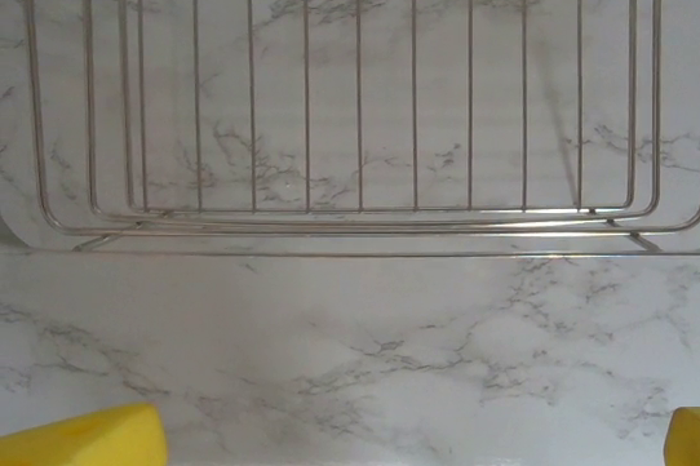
Q1. how far forward must the claw go to be level with the dish rack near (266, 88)
[cm] Roughly is fine. Tell me briefly.
A1. 24 centimeters along the approach axis.

Q2. The dish rack — left of the gripper or not?
A2. yes

